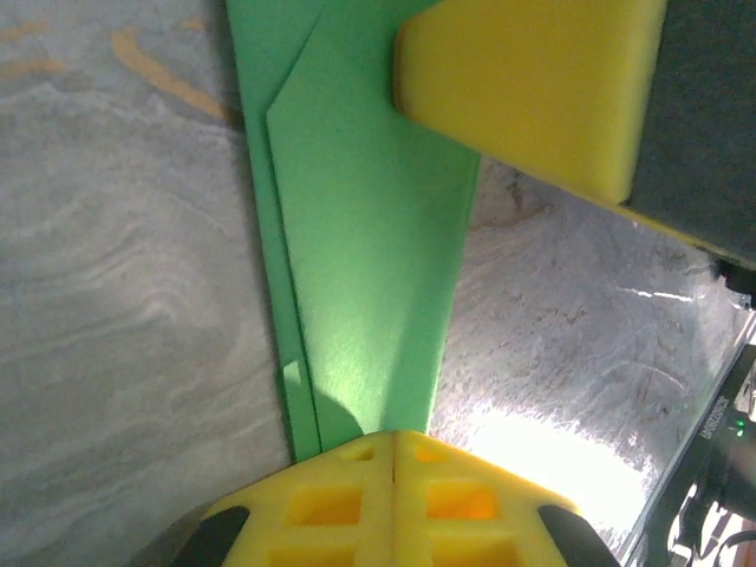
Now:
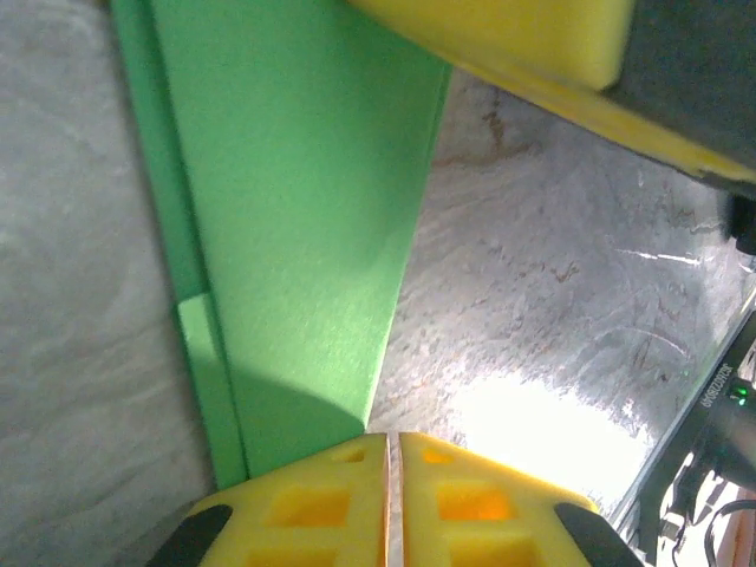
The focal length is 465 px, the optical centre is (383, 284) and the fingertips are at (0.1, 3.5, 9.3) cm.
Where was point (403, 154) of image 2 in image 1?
[444, 222]
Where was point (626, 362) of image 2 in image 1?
[630, 395]
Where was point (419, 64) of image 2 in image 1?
[457, 154]
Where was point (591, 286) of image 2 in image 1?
[597, 326]
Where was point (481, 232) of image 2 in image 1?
[505, 283]
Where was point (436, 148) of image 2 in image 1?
[471, 218]
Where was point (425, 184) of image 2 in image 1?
[463, 248]
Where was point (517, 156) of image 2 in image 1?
[534, 217]
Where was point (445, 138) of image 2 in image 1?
[477, 207]
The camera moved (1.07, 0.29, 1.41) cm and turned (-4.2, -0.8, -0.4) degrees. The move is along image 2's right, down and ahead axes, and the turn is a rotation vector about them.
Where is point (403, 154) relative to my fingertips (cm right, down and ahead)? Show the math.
Same point in image 1: (444, 222)
Lens distortion: small
Without the rotation = (444, 222) rotated by (4.2, 0.8, 0.4) degrees = (452, 187)
Shift in x = 452 - 403 = 49 px
Pixels from centre = 452 - 383 = 69 px
Depth = (focal length * move right - pixels from centre * move ahead) / shift = (465 * 1.07 - 69 * 1.41) / 49 = (497.55 - 97.29) / 49 = 400.26 / 49 = 8.2 cm
Right of the camera = (x - centre x) * depth / focal length = (403 - 383) * 8.2 / 465 = 0.4 cm
Down from the camera = (y - centre y) * depth / focal length = (154 - 284) * 8.2 / 465 = -2.3 cm
Offset = (right, down, depth) - fingertips = (0.4, -2.3, 8.2) - (0.1, 3.5, 9.3) = (0.3, -5.8, -1.1) cm
Would the fingertips close on that exact spot? no
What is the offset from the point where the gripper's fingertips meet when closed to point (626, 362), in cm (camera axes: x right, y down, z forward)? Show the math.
Same point in image 1: (630, 395)
Lens distortion: small
Without the rotation = (630, 395) rotated by (4.2, 0.8, 0.4) degrees = (634, 362)
Shift in x = 634 - 626 = 8 px, too small to triangulate
Depth by eye ~ 18.3 cm
Right of the camera = (x - centre x) * depth / focal length = (626 - 383) * 18.3 / 465 = 9.6 cm
Down from the camera = (y - centre y) * depth / focal length = (362 - 284) * 18.3 / 465 = 3.1 cm
Offset = (right, down, depth) - fingertips = (9.6, 3.1, 18.3) - (0.1, 3.5, 9.3) = (9.5, -0.4, 9.0) cm
Would the fingertips close on that exact spot? no
